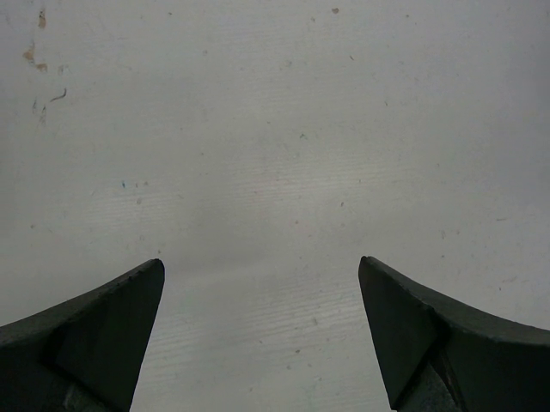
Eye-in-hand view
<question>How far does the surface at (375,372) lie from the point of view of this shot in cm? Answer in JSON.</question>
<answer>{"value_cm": 29.4}</answer>
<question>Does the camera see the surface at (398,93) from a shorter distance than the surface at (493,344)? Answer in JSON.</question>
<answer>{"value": false}</answer>
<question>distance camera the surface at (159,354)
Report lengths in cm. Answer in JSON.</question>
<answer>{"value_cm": 27.2}</answer>
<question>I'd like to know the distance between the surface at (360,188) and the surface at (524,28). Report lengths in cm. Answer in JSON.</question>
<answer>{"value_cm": 24.1}</answer>
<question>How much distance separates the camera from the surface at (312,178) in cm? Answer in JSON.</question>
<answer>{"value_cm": 29.7}</answer>
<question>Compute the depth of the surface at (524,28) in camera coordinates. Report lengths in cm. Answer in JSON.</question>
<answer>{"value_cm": 33.5}</answer>
